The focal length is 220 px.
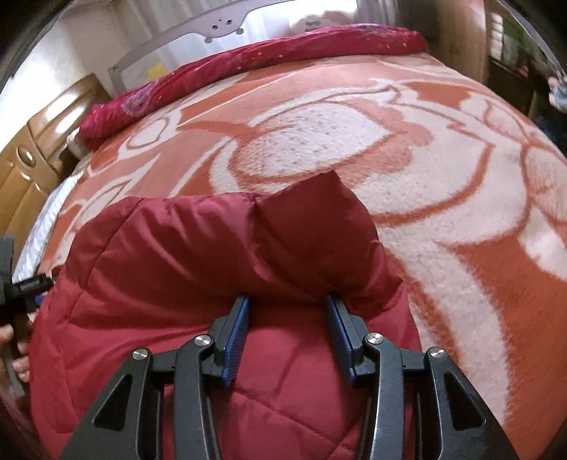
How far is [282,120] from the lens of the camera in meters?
0.330

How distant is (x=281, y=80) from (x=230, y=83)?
24.9 centimetres

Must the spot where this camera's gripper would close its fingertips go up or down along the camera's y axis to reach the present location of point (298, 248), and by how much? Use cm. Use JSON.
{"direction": "up", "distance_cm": 3.3}

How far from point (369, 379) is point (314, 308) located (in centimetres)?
5.6

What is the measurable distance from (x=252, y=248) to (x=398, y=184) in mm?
176

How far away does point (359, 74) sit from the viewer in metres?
0.421

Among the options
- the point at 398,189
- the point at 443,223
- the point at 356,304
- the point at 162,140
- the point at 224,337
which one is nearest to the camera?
the point at 224,337

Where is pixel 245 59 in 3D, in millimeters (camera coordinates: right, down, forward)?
(-165, -713, 621)

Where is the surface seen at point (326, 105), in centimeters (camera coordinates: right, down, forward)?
(7.1, -24.5, 33.3)

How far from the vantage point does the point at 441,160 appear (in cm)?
21.0

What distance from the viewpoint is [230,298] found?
0.117 metres

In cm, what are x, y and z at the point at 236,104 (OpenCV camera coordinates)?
(-12.0, -32.5, 43.2)

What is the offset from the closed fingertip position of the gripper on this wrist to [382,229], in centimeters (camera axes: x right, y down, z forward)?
(8.3, -4.7, 5.1)

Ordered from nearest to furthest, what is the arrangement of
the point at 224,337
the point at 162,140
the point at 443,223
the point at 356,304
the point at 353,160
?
the point at 224,337, the point at 356,304, the point at 443,223, the point at 353,160, the point at 162,140

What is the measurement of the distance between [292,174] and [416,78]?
502mm

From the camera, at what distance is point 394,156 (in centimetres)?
23.0

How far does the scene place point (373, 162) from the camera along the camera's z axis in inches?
9.10

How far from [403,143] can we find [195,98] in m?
0.714

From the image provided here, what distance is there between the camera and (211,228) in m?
0.115

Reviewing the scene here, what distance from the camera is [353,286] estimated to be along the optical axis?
11.2cm

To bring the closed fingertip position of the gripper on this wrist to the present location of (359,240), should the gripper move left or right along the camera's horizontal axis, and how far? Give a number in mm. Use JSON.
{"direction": "right", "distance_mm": 38}

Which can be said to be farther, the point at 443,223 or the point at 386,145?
the point at 386,145

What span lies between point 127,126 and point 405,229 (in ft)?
3.852

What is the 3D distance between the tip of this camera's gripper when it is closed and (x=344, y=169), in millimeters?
170

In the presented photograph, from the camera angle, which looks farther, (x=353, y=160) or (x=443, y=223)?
(x=353, y=160)

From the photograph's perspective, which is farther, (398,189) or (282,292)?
(398,189)

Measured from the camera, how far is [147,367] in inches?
2.21
